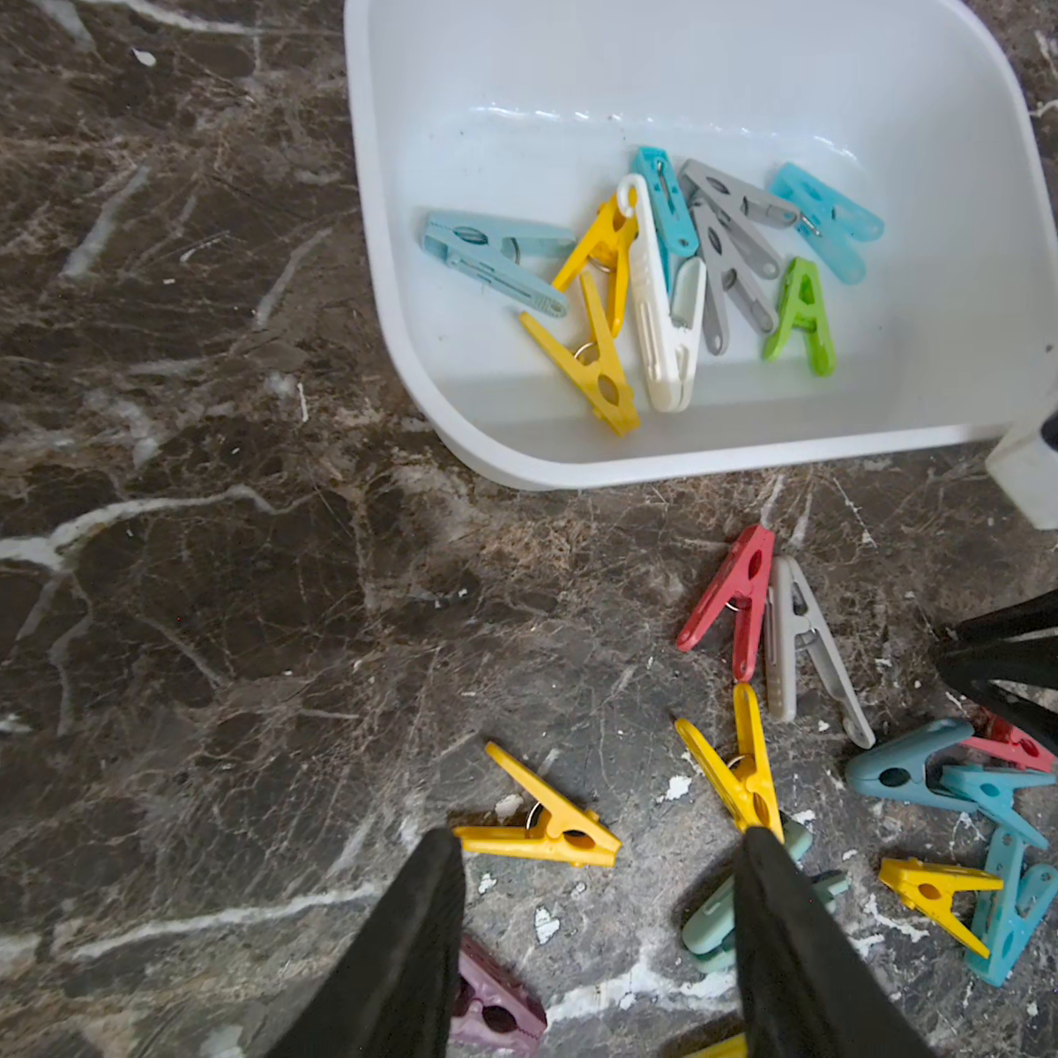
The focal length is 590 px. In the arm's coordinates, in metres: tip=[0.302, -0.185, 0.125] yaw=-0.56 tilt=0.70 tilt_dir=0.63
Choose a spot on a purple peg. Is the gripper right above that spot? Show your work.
Purple peg: at (495, 1003)
Spot straight below the gripper: (500, 751)
Error right in the image ≈ 0.001 m
Error up in the image ≈ -0.070 m
Image right, in the arm's axes = (cos(yaw), sin(yaw)) = (cos(-0.56), sin(-0.56)) = (0.847, -0.531)
Image up, in the arm's axes = (-sin(yaw), cos(yaw)) = (0.531, 0.847)
Move = error right · image right + error up · image up = 0.001 · (0.847, -0.531) + (-0.070) · (0.531, 0.847) = (-0.036, -0.060) m
Goal = tip + move = (0.302, -0.185) + (-0.036, -0.060) = (0.266, -0.245) m
Distance to move = √((-0.036)² + (-0.060)²) = 0.070 m
Lined up (within 0.02 m)? 0.070 ≥ 0.02, so no
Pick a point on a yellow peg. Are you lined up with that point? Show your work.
Yellow peg: at (545, 821)
Spot straight below the gripper: (500, 751)
Error right in the image ≈ 0.016 m
Error up in the image ≈ -0.022 m
Image right, in the arm's axes = (cos(yaw), sin(yaw)) = (cos(-0.56), sin(-0.56)) = (0.847, -0.531)
Image up, in the arm's axes = (-sin(yaw), cos(yaw)) = (0.531, 0.847)
Move = error right · image right + error up · image up = 0.016 · (0.847, -0.531) + (-0.022) · (0.531, 0.847) = (0.002, -0.027) m
Goal = tip + move = (0.302, -0.185) + (0.002, -0.027) = (0.304, -0.212) m
Distance to move = √(0.002² + (-0.027)²) = 0.027 m
Lined up (within 0.02 m)? 0.027 ≥ 0.02, so no
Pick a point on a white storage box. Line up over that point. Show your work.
White storage box: at (367, 183)
Spot straight below the gripper: (500, 751)
Error right in the image ≈ -0.044 m
Error up in the image ≈ 0.139 m
Image right, in the arm's axes = (cos(yaw), sin(yaw)) = (cos(-0.56), sin(-0.56)) = (0.847, -0.531)
Image up, in the arm's axes = (-sin(yaw), cos(yaw)) = (0.531, 0.847)
Move = error right · image right + error up · image up = -0.044 · (0.847, -0.531) + 0.139 · (0.531, 0.847) = (0.037, 0.141) m
Goal = tip + move = (0.302, -0.185) + (0.037, 0.141) = (0.339, -0.044) m
Distance to move = √(0.037² + 0.141²) = 0.146 m
Already lined up (within 0.02 m)? 0.146 ≥ 0.02, so no
